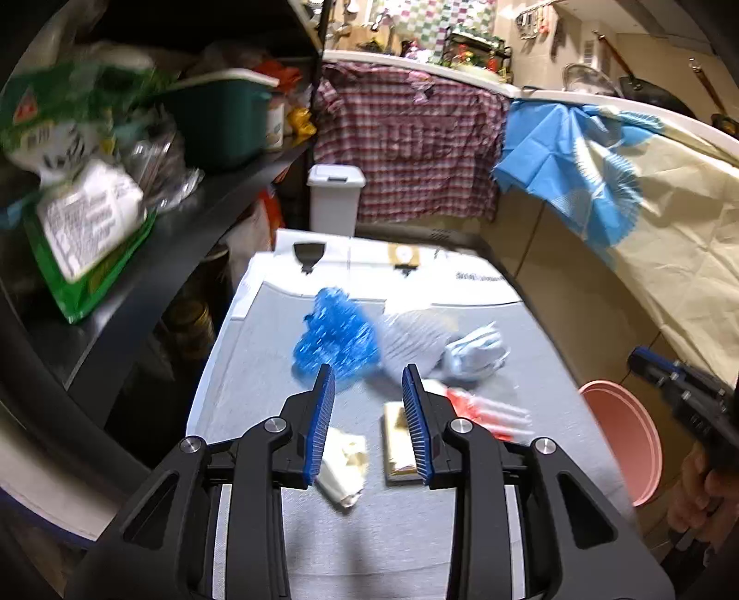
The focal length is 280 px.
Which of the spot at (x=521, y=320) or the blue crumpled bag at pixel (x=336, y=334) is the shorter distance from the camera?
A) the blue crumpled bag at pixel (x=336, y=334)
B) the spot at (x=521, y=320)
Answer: A)
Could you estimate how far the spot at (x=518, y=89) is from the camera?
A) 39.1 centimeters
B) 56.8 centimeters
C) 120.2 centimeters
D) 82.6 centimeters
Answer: D)
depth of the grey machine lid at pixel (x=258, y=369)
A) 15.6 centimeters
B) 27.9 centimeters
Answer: B)
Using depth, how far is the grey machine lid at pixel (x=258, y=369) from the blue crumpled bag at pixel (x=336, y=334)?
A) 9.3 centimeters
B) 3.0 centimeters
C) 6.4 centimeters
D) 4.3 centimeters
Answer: A)
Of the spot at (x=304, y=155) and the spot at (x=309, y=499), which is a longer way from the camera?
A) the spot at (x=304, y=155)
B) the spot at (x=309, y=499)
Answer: A)
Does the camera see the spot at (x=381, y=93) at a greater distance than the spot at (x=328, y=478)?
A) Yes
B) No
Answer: A)
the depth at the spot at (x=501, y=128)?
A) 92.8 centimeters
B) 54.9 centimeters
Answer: A)
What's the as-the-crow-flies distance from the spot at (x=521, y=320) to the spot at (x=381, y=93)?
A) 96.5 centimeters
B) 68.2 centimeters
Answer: A)
